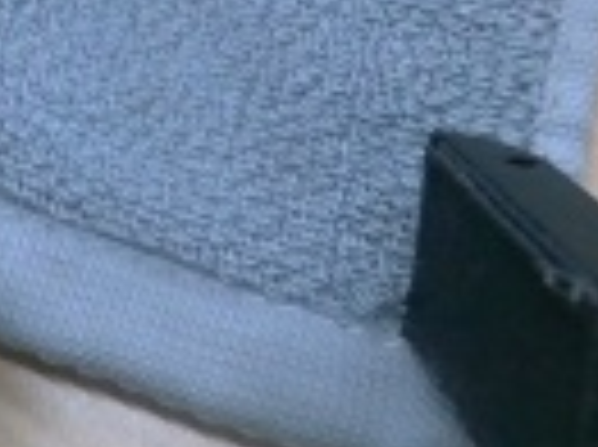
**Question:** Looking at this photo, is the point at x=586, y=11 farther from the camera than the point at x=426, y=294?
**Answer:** yes

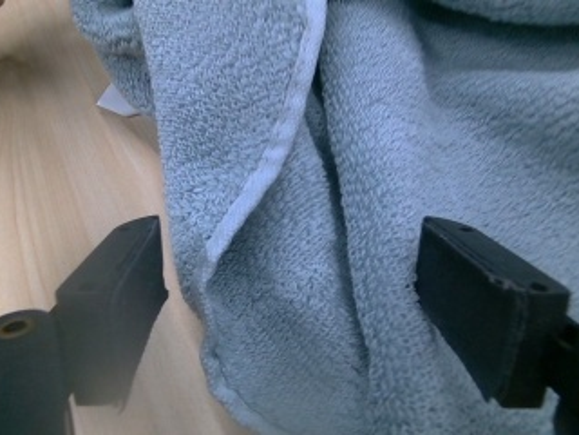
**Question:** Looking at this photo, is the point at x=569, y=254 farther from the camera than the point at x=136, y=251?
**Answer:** yes

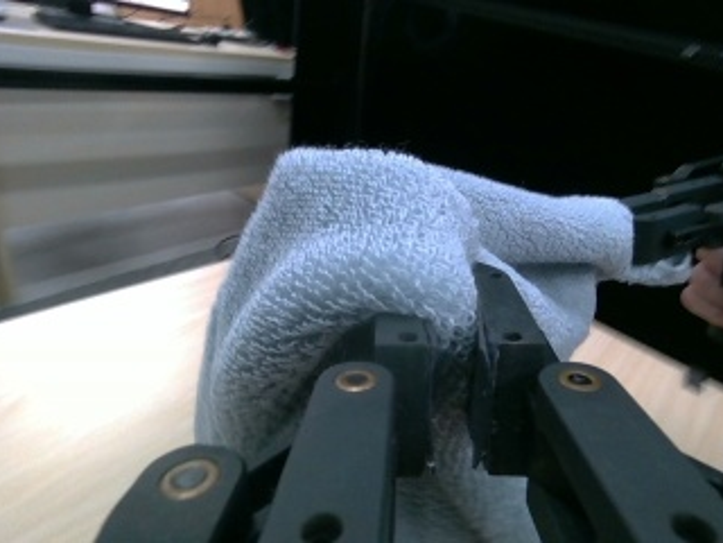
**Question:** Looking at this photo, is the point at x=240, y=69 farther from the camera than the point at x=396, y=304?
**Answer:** yes

